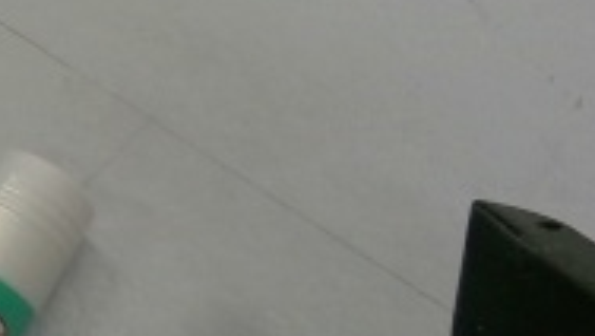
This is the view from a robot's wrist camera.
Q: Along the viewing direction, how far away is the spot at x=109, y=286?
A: 15 cm
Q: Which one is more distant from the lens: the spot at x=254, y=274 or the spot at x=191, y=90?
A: the spot at x=191, y=90
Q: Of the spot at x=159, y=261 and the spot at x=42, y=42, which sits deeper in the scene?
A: the spot at x=42, y=42
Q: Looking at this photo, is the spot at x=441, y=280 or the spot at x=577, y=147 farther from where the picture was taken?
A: the spot at x=577, y=147
